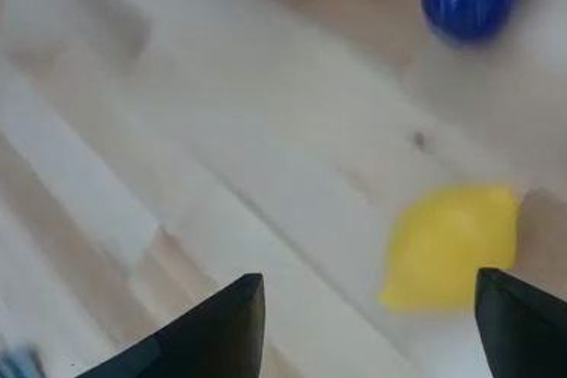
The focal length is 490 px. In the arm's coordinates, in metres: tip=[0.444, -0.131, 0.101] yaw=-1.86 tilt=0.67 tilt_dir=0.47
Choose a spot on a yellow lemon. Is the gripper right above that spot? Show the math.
Yellow lemon: pixel (454, 234)
Where the gripper would land: (454, 281)
Offset right in the picture: about 0.002 m
Offset up in the picture: about 0.016 m
Picture right, in the arm's axes = (cos(yaw), sin(yaw)) = (cos(-1.86), sin(-1.86)) = (-0.285, -0.958)
Picture up, in the arm's axes = (-sin(yaw), cos(yaw)) = (0.958, -0.285)
Move = offset right * picture right + offset up * picture up = 0.002 * (-0.285, -0.958) + 0.016 * (0.958, -0.285) = (0.015, -0.006) m
Target = tip + move = (0.444, -0.131) + (0.015, -0.006) = (0.459, -0.137) m
Distance to move = sqrt(0.015^2 + (-0.006)^2) = 0.016 m
Lined up (within 0.02 m)? 0.016 < 0.02, so yes
